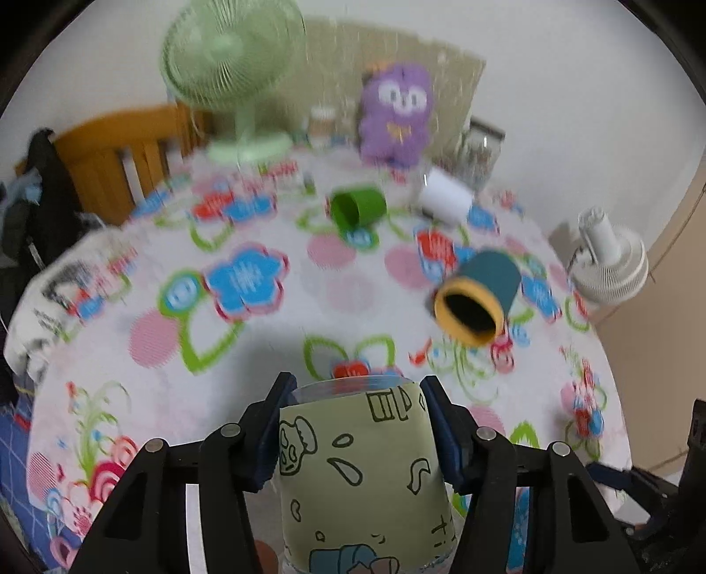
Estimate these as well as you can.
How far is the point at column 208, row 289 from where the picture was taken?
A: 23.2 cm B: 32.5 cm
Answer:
A: 23.2 cm
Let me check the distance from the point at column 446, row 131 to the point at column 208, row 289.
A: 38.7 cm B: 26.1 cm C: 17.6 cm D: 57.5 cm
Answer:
D: 57.5 cm
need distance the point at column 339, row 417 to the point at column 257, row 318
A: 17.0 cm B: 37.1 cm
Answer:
A: 17.0 cm
